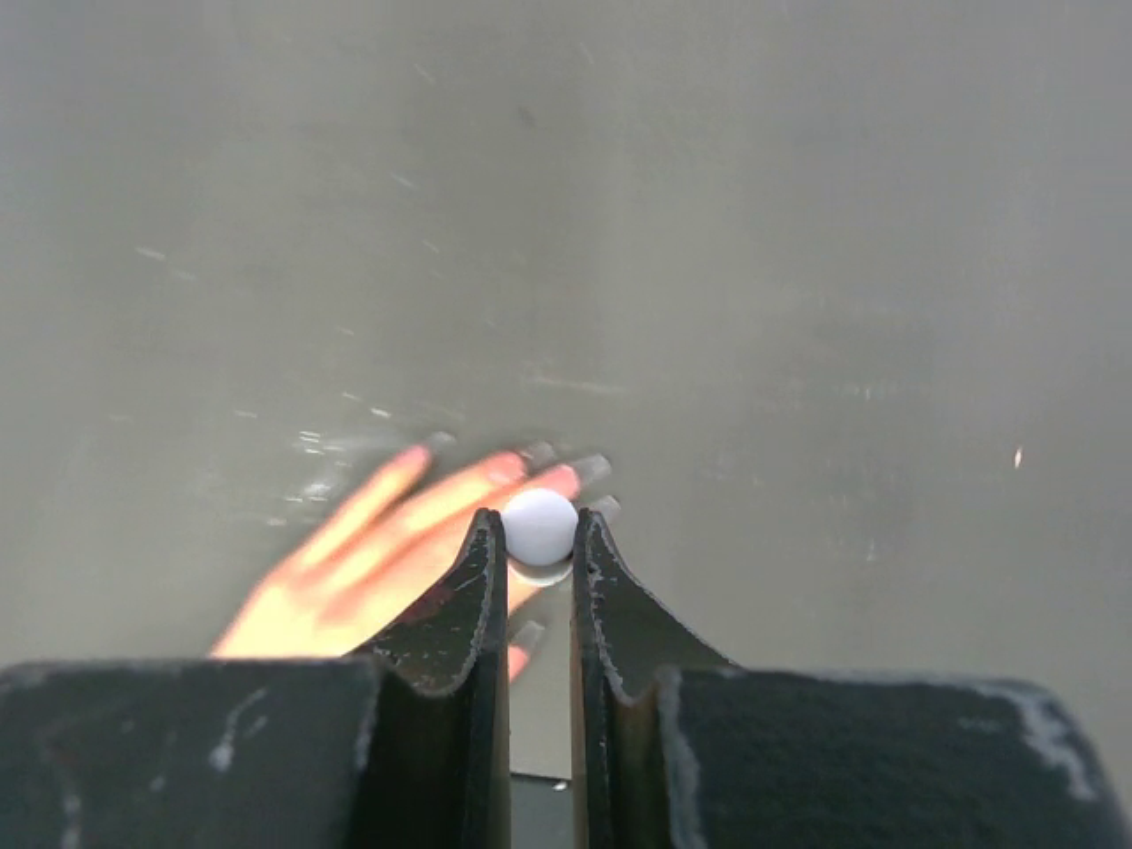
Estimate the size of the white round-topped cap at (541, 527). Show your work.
Actual size ≈ 1.4 cm
Opposite edges: (534, 491), (548, 564)
Size in pixels = √((548 - 534)² + (564 - 491)²) = 74 px
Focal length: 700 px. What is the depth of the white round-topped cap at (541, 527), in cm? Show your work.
Depth = focal length × actual size / size in pixels = 700 × 1.4 / 74 = 13.2 cm
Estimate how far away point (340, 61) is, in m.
0.247
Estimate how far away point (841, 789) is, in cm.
3.1
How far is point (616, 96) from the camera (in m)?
0.233
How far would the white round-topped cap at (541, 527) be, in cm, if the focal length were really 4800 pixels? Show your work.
Depth = focal length × actual size / size in pixels = 4800 × 1.4 / 74 = 90.8 cm
